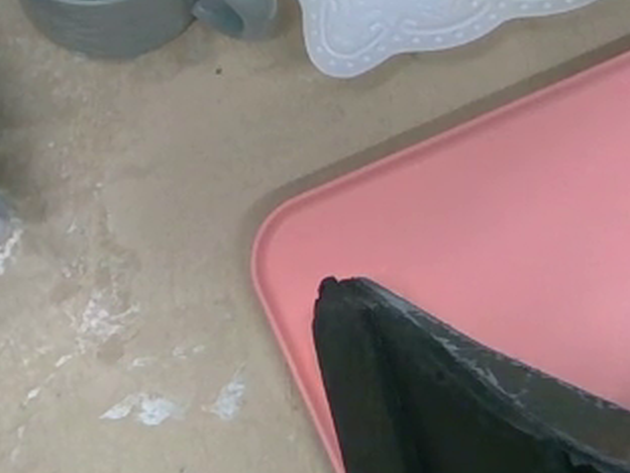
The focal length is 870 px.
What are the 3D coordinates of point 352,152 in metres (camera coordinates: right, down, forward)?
(0.016, -0.041, 0.436)

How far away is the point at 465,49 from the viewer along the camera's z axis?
0.44 m

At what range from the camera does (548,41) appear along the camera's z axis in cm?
44.7

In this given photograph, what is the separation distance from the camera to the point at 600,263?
17.70 inches

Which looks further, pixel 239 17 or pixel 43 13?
pixel 239 17

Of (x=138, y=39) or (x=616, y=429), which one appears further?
(x=138, y=39)

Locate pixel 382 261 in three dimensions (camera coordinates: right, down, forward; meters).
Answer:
(0.030, 0.011, 0.436)

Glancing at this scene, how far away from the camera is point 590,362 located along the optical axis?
45.0cm

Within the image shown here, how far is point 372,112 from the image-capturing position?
1.434 feet

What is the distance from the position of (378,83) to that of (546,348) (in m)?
0.15

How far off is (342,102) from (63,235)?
0.15 m

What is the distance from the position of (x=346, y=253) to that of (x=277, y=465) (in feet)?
0.35

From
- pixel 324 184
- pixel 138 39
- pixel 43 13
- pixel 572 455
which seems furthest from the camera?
pixel 324 184

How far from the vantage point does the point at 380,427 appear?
0.427 feet

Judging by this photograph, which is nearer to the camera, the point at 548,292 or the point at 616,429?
the point at 616,429

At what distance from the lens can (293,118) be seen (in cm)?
43.2

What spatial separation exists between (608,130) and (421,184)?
0.301 ft

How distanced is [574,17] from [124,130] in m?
0.23

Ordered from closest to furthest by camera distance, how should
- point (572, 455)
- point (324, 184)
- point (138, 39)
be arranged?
point (572, 455), point (138, 39), point (324, 184)

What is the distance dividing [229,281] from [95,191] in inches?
3.12

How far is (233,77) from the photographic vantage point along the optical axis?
428mm

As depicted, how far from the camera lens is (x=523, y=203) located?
445mm

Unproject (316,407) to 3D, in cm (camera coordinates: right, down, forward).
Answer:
(-0.2, 8.0, 43.3)
